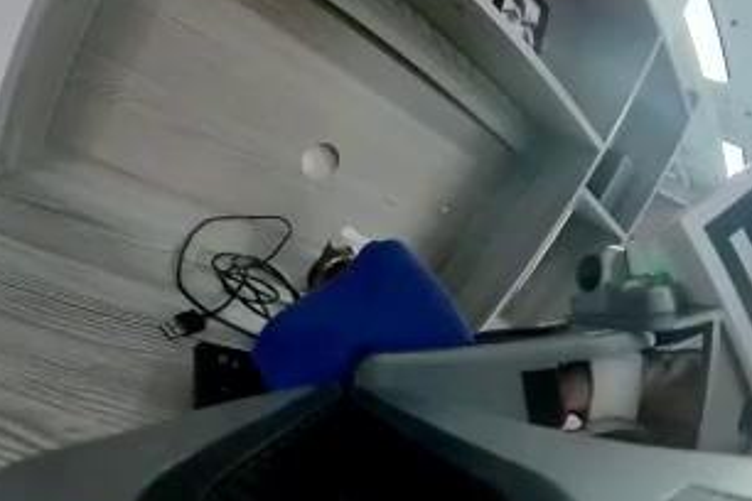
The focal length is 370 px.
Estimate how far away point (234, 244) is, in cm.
38.7
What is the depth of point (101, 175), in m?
0.354
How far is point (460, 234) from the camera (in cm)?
62.6
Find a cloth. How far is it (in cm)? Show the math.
Position in the image: (364, 313)
Opposite edges: (256, 337), (437, 283)
Size in the image = sqrt((437 - 256)^2 + (337 - 283)^2) = 189 px
Physical size ≈ 8.5 cm
Distance from the camera = focal length * physical size / size in the image = 370 * 8.5 / 189 = 16.6 cm
